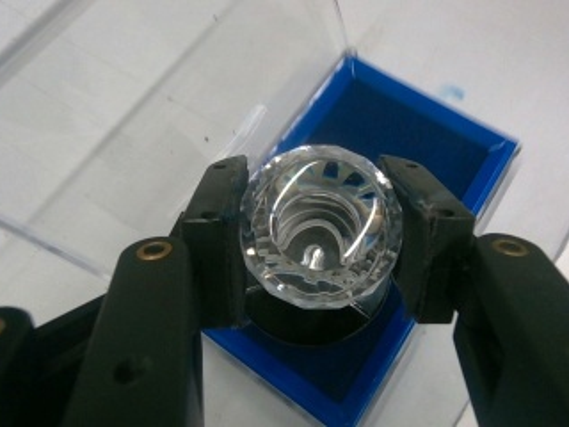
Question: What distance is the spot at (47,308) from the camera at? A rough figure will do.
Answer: 0.16 meters

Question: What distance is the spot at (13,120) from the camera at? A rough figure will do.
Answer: 0.19 meters

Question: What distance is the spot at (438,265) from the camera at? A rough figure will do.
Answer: 0.08 meters

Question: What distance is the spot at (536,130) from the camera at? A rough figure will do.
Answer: 0.18 meters

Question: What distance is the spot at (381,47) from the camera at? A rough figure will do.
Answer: 0.19 meters

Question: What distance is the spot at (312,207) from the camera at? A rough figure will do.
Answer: 0.10 meters

